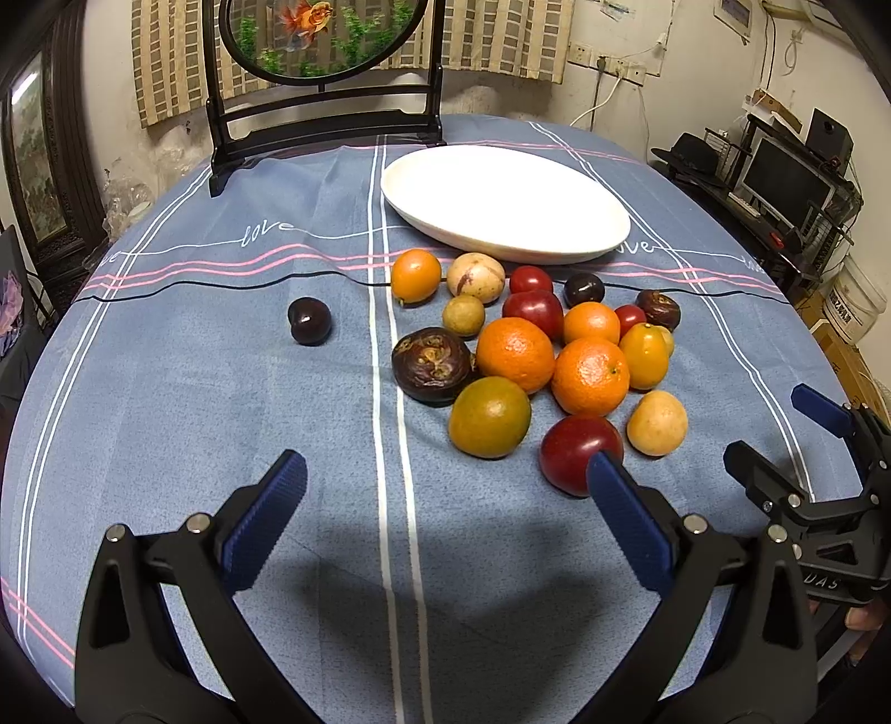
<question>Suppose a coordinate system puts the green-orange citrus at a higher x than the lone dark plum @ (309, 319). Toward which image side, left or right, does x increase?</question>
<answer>right</answer>
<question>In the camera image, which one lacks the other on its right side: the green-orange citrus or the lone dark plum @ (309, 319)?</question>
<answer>the green-orange citrus</answer>
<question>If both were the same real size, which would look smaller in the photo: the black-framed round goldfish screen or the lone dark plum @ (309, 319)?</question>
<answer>the black-framed round goldfish screen</answer>
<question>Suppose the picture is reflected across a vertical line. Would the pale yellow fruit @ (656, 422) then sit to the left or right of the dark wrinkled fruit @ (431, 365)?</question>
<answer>left</answer>
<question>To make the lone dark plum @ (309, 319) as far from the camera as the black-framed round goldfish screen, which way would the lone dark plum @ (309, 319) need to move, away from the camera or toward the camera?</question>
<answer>away from the camera</answer>
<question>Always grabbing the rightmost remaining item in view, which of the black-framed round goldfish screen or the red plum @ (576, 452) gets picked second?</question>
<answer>the black-framed round goldfish screen</answer>
